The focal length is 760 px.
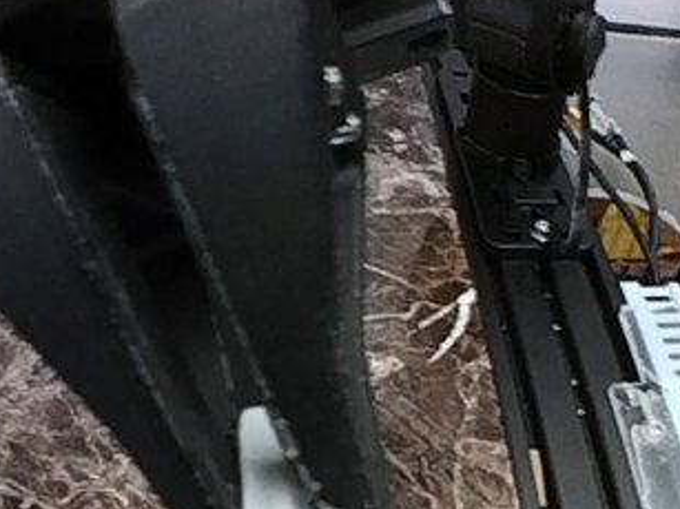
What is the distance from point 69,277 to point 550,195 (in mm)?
406

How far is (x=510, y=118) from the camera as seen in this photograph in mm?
449

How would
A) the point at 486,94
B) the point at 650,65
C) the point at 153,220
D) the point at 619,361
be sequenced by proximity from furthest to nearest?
the point at 650,65, the point at 486,94, the point at 619,361, the point at 153,220

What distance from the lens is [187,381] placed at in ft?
0.311

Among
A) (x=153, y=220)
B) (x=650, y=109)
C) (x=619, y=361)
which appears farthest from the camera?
(x=650, y=109)

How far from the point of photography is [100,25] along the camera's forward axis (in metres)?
0.079

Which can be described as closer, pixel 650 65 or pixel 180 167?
pixel 180 167

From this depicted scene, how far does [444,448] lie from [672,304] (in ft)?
0.556

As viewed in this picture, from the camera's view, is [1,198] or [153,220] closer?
[1,198]

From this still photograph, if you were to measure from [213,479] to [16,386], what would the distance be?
0.307m

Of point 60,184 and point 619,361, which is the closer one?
point 60,184

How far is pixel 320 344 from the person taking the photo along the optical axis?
79 mm

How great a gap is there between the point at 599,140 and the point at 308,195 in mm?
461

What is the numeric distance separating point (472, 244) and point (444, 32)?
0.324m

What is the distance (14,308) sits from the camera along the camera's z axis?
0.077 metres

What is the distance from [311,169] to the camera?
2.92 inches

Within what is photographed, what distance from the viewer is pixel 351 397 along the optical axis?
84 millimetres

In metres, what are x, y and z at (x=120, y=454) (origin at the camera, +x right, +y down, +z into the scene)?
(-0.100, 0.090, 0.328)

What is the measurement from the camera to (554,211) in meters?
0.445

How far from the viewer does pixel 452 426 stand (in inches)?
13.66

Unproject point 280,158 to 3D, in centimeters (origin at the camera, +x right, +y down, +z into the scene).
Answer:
(-0.6, -0.9, 7.4)

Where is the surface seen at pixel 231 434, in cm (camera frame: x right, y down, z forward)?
(-1.5, 2.4, 9.9)

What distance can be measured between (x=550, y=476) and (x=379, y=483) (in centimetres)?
26.7
